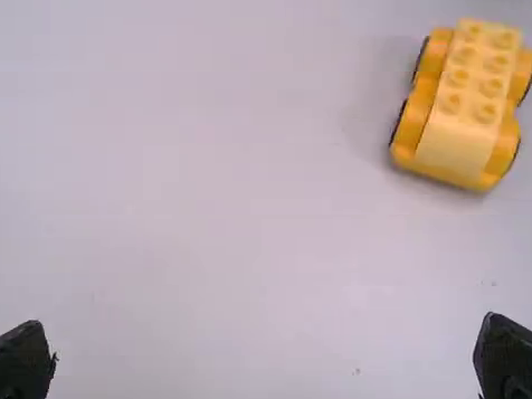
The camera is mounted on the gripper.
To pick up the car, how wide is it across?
about 0.054 metres
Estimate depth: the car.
about 0.212 metres
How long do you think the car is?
about 0.090 metres
